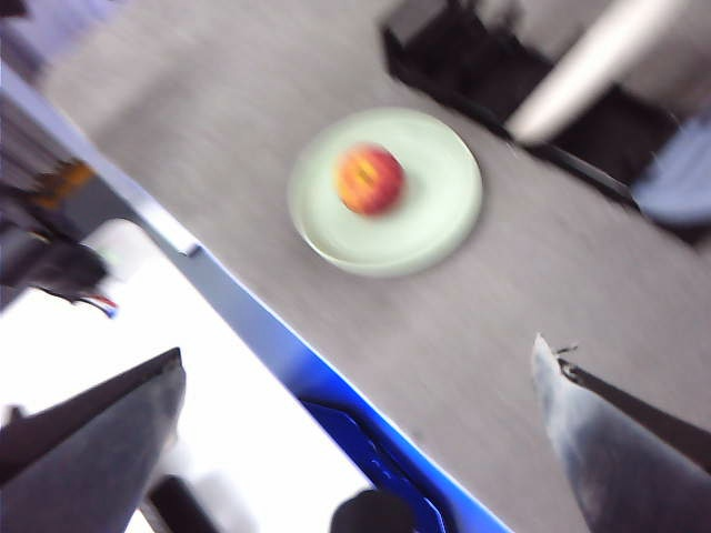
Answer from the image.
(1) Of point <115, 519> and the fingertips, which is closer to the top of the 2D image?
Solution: The fingertips are closer to the top edge than point <115, 519>.
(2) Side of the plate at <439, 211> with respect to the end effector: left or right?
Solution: Right, no doubt.
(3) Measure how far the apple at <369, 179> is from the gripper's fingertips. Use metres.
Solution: I'd put it at 0.377m.
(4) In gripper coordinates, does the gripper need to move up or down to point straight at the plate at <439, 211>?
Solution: Move the gripper down.
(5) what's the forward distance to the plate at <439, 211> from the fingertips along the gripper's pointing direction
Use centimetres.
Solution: 40.6cm in the pointing direction.
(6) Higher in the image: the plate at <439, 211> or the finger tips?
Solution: The plate at <439, 211> is higher in the image.
